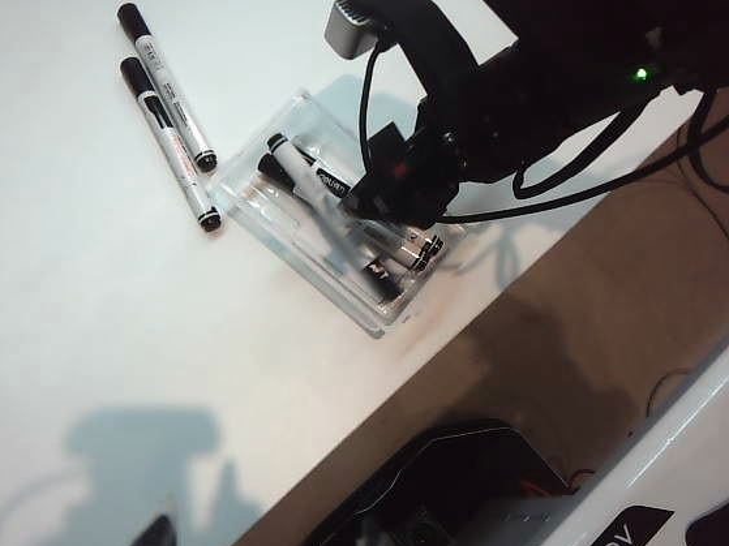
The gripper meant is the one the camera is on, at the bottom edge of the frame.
Would the gripper have to move left or right to meet the marker located at <133, 73>? Answer: Left
Would the hand remain short of the marker located at <133, 73> following a 17cm forward move along its axis? (Y/N) Answer: Y
To aim straight at the marker located at <133, 73>, how far up or down in the gripper's frame should the gripper travel? Answer: Up: 1.5cm
